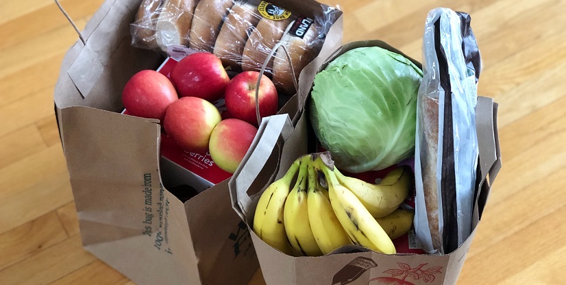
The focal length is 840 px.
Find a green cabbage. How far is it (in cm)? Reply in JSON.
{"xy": [366, 108], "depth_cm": 112.8}
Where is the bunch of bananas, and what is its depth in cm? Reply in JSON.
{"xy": [331, 209], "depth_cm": 106.0}
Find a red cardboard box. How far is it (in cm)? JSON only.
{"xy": [188, 160], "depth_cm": 125.3}
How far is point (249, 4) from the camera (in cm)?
135.3
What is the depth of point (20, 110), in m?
1.633
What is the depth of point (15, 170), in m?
1.554
